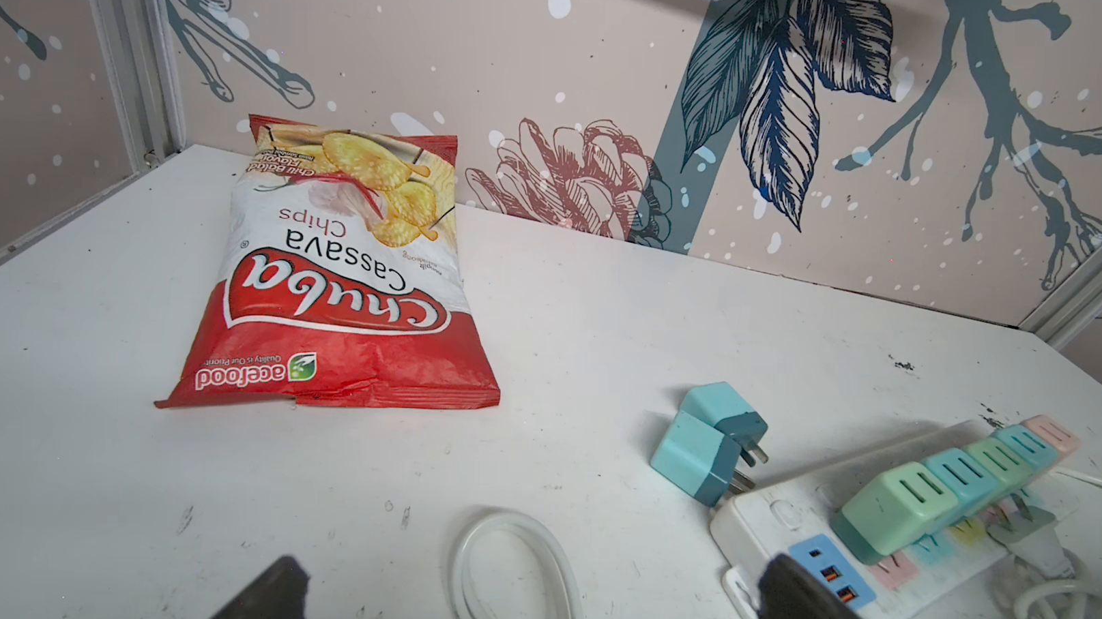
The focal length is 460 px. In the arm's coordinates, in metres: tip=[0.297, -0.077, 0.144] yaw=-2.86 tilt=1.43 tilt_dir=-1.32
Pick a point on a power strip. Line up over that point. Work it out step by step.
Power strip: at (793, 517)
Spot straight below the gripper: below the image
Gap right in the image ≈ 0.182 m
Gap up in the image ≈ 0.103 m
Image right, in the arm's axes = (cos(yaw), sin(yaw)) = (cos(-2.86), sin(-2.86)) = (-0.961, -0.278)
Image up, in the arm's axes = (-sin(yaw), cos(yaw)) = (0.278, -0.961)
Move = gap right × image right + gap up × image up = 0.182 × (-0.961, -0.278) + 0.103 × (0.278, -0.961) = (-0.146, -0.150) m
Target = tip + move = (0.297, -0.077) + (-0.146, -0.150) = (0.151, -0.227) m
Distance to move = √((-0.146)² + (-0.150)²) = 0.209 m
Already lined up (within 0.02 m)? 0.209 ≥ 0.02, so no
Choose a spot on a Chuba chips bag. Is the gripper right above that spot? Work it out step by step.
Chuba chips bag: at (339, 270)
Spot straight below the gripper: below the image
Gap right in the image ≈ -0.105 m
Gap up in the image ≈ 0.221 m
Image right, in the arm's axes = (cos(yaw), sin(yaw)) = (cos(-2.86), sin(-2.86)) = (-0.961, -0.278)
Image up, in the arm's axes = (-sin(yaw), cos(yaw)) = (0.278, -0.961)
Move = gap right × image right + gap up × image up = -0.105 × (-0.961, -0.278) + 0.221 × (0.278, -0.961) = (0.162, -0.183) m
Target = tip + move = (0.297, -0.077) + (0.162, -0.183) = (0.459, -0.260) m
Distance to move = √(0.162² + (-0.183)²) = 0.244 m
Lined up (within 0.02 m)? 0.244 ≥ 0.02, so no
